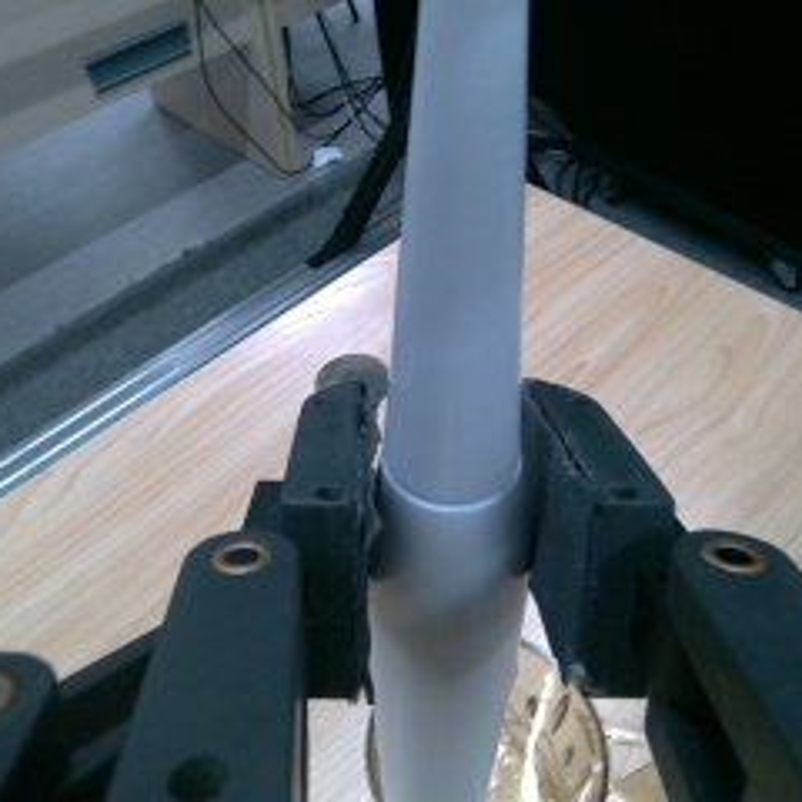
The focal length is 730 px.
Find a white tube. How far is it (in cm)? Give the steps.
Location: (446, 599)
Edges: (390, 400), (520, 401)
Size in pixels = √((520 - 390)² + (401 - 400)²) = 130 px
True size ≈ 1.6 cm
Distance = focal length × true size / size in pixels = 730 × 1.6 / 130 = 9.0 cm
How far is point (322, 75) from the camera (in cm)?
199.0
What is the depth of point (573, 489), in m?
0.08
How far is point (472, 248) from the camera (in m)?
0.09
